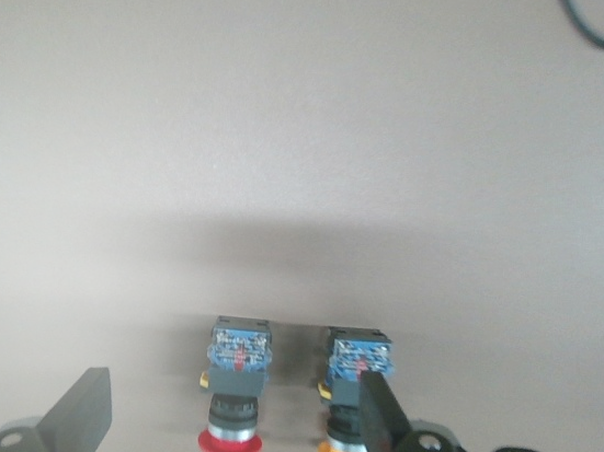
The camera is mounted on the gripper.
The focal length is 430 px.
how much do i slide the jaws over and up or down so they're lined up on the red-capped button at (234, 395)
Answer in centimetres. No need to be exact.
Left by 1 cm, down by 5 cm
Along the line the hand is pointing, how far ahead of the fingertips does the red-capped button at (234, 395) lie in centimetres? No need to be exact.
8 cm
